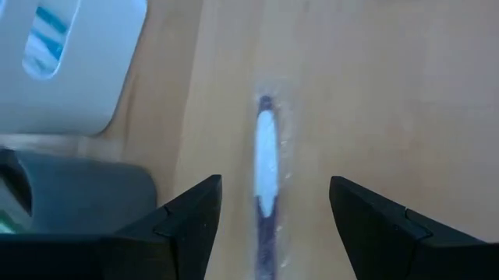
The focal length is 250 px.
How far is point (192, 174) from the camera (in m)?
0.166
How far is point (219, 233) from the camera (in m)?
0.156
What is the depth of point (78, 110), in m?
0.163
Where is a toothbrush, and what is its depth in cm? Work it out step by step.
Position in the image: (266, 139)
Edge pixels: (254, 187), (277, 187)
Apparent size = 277 − 254 = 23 px
Real size ≈ 1.4 cm
Distance from the camera = focal length × real size / apparent size = 250 × 1.4 / 23 = 15.2 cm
